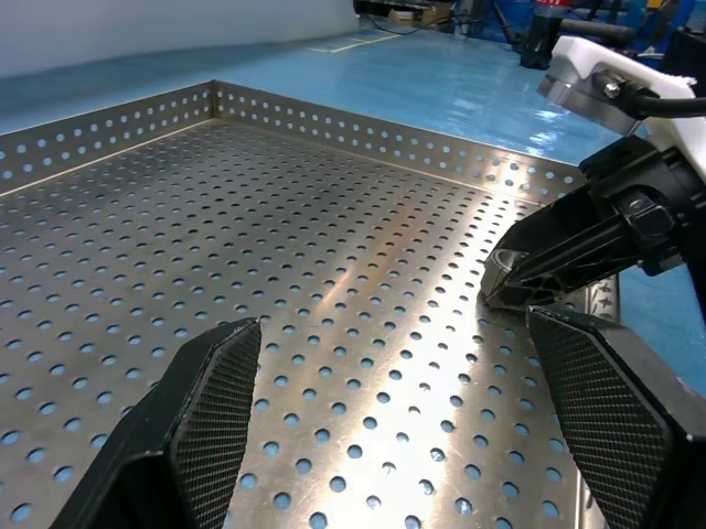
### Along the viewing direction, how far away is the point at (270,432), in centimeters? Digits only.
17.6

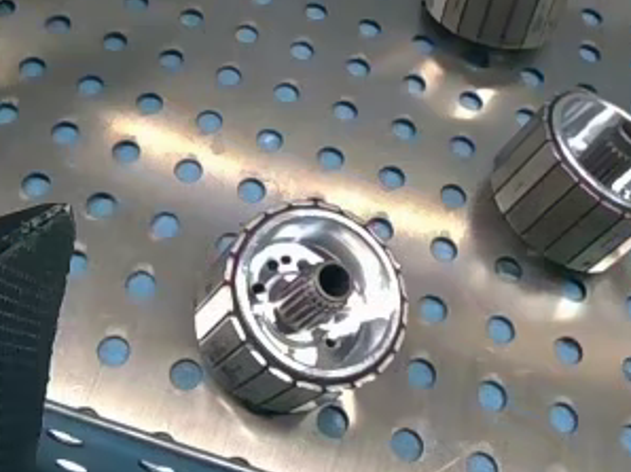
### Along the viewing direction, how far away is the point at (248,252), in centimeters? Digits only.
15.4

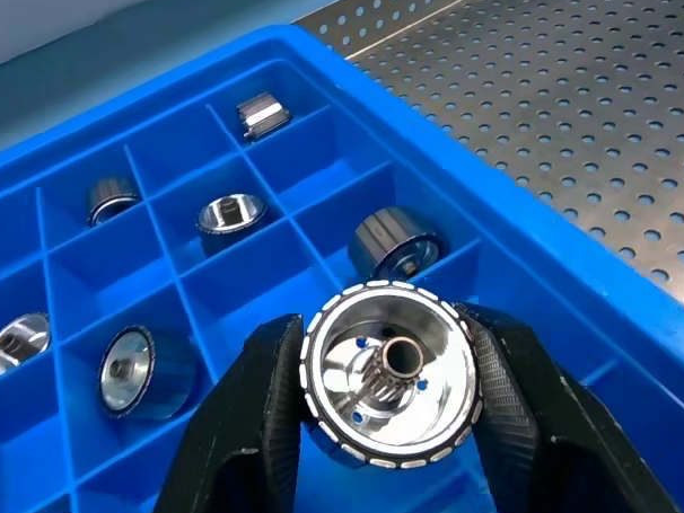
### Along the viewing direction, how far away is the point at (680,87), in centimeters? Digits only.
23.3

